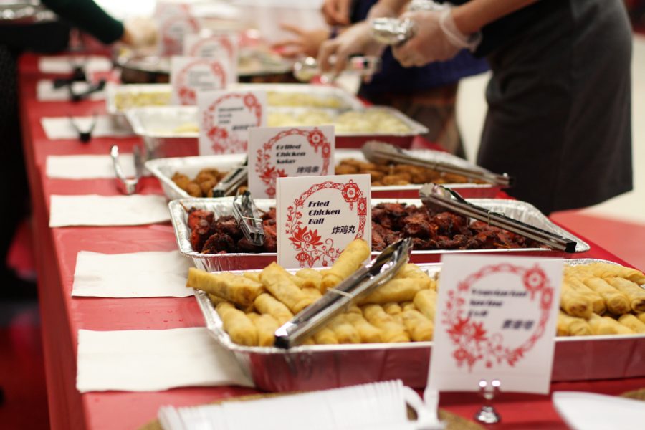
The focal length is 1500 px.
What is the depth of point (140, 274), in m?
1.734
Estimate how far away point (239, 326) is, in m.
1.499
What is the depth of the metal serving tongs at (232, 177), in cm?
195.6
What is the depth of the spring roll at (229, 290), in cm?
156.0
